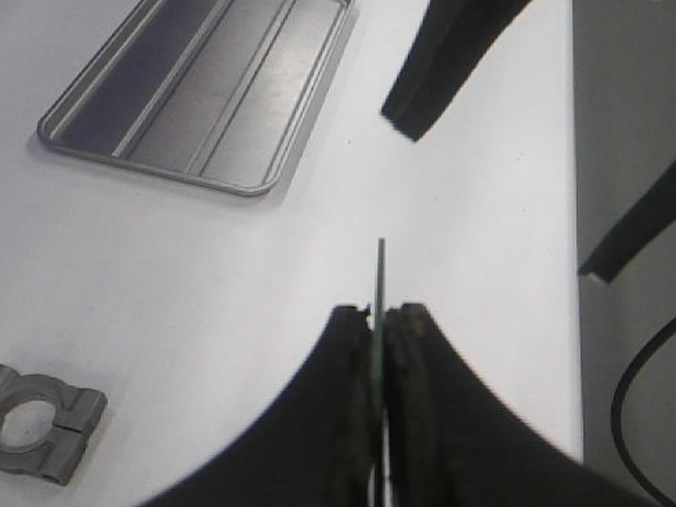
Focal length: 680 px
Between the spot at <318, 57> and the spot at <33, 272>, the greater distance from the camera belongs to the spot at <318, 57>.
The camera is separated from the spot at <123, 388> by 0.33 metres.
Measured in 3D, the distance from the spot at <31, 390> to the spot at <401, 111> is 0.23 metres.
